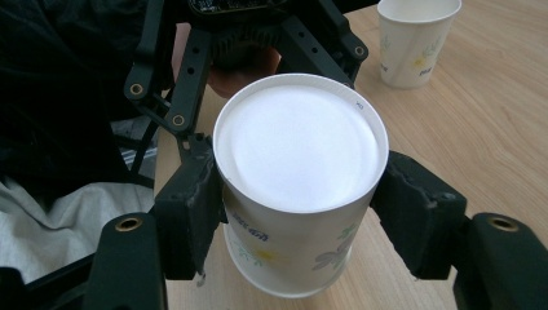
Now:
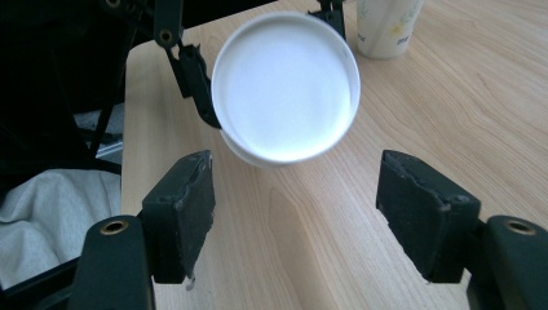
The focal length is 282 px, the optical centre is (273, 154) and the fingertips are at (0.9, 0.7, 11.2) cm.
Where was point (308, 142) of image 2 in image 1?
[326, 194]
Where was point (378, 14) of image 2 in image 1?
[400, 48]
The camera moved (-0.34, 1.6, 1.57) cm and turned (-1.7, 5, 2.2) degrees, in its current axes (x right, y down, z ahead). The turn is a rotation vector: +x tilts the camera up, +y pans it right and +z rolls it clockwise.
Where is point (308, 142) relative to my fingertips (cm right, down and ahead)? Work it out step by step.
Same point in image 1: (326, 194)
Lens distortion: small
Corrected for the turn = (326, 194) rotated by (1.7, -5, -2.2) degrees = (302, 183)
Disparity in y = 183 - 142 = 41 px
Pixels from centre = 183 - 154 = 29 px
Depth = (focal length · move down - pixels from centre · move ahead) / disparity = (282 · 1.6 - 29 · 1.57) / 41 = (451.2 - 45.53) / 41 = 405.67 / 41 = 9.9 cm
Right of the camera = (x - centre x) · depth / focal length = (308 - 273) · 9.9 / 282 = 1.2 cm
Down from the camera = (y - centre y) · depth / focal length = (142 - 154) · 9.9 / 282 = -0.4 cm
Offset = (right, down, depth) - fingertips = (1.2, -0.4, 9.9) - (0.9, 0.7, 11.2) = (0.3, -1.1, -1.3) cm
Would the fingertips close on that exact spot? maybe
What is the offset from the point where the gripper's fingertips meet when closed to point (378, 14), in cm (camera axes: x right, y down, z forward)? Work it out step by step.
Same point in image 1: (400, 48)
Lens distortion: small
Corrected for the turn = (400, 48) rotated by (1.7, -5, -2.2) degrees = (369, 38)
Disparity in y = 38 - 14 = 24 px
Pixels from centre = 38 - 154 = -116 px
Depth = (focal length · move down - pixels from centre · move ahead) / disparity = (282 · 1.6 - (-116) · 1.57) / 24 = (451.2 - (-182.12)) / 24 = 633.32 / 24 = 26.4 cm
Right of the camera = (x - centre x) · depth / focal length = (378 - 273) · 26.4 / 282 = 9.8 cm
Down from the camera = (y - centre y) · depth / focal length = (14 - 154) · 26.4 / 282 = -13.1 cm
Offset = (right, down, depth) - fingertips = (9.8, -13.1, 26.4) - (0.9, 0.7, 11.2) = (8.9, -13.8, 15.2) cm
Would the fingertips close on that exact spot? no
